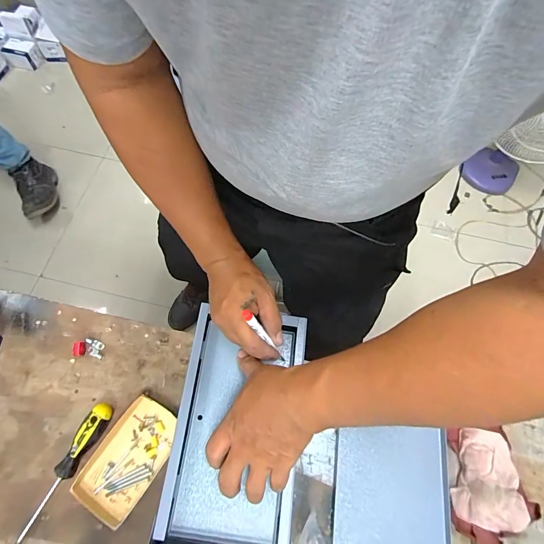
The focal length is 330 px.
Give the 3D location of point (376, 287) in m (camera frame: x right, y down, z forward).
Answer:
(0.170, 0.026, 0.556)

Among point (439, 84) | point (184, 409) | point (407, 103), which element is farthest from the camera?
point (184, 409)

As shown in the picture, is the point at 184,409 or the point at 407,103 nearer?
the point at 407,103

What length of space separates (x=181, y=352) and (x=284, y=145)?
1.332ft

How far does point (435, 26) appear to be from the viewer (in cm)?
15.2

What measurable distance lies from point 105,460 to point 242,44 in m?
0.55

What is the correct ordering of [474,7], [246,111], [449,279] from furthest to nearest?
[449,279], [246,111], [474,7]

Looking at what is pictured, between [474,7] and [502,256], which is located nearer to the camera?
[474,7]

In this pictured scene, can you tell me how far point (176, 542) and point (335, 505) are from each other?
21.4cm

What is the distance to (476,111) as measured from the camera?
192 mm

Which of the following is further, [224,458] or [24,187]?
[24,187]

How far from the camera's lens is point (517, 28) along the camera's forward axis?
5.69 inches

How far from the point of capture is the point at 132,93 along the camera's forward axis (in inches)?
12.43

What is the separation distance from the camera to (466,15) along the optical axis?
13.9cm

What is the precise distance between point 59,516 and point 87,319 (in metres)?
0.27

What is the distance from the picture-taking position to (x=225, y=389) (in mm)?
448

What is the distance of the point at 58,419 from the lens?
19.57 inches

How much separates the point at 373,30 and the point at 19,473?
2.136ft

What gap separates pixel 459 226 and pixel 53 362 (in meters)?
1.52

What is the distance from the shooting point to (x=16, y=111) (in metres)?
1.55

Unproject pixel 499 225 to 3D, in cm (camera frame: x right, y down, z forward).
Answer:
(98.4, -20.3, 149.0)

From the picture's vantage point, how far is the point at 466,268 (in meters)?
1.41

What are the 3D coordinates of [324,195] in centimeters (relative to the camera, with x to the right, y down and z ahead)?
(4.2, -6.2, 27.0)
